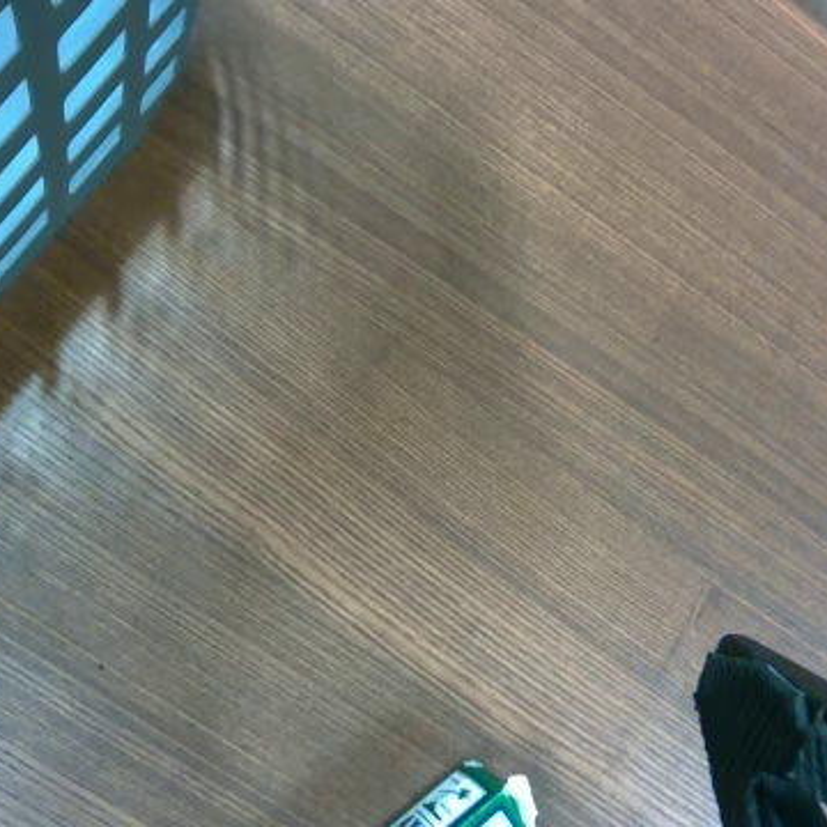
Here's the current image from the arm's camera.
gap between jaw tips and the green packet in millimetres? Answer in a sentence. It's 179 mm.
